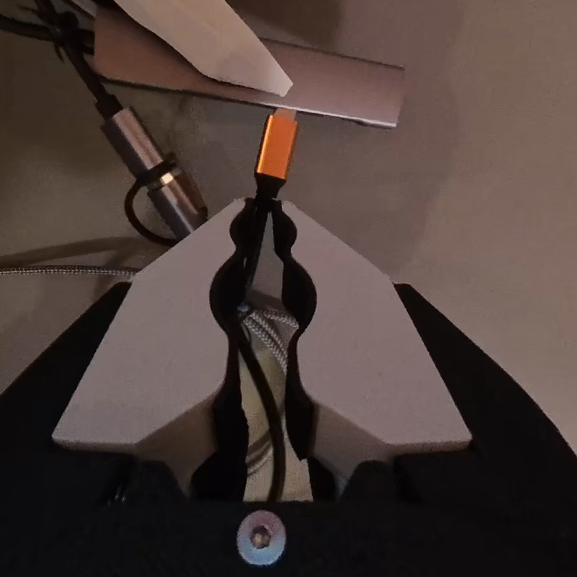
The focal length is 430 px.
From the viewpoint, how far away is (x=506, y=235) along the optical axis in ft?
0.652

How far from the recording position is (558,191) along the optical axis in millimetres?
192

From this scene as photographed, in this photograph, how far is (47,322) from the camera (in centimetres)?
21.0

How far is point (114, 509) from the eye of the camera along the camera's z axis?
5.6 cm

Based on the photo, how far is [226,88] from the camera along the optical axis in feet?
0.430

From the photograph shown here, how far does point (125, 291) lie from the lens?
9.3 centimetres

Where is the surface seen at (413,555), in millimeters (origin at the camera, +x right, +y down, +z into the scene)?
(14, 30, 53)

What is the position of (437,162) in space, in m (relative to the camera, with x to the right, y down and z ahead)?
(0.066, -0.057, 0.188)

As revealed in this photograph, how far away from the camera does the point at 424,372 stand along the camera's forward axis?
0.079 m

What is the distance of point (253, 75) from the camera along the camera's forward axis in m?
0.126

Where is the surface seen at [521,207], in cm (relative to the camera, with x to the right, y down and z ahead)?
(10.4, -3.8, 19.5)

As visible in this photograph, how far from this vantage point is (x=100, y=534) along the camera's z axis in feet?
0.174
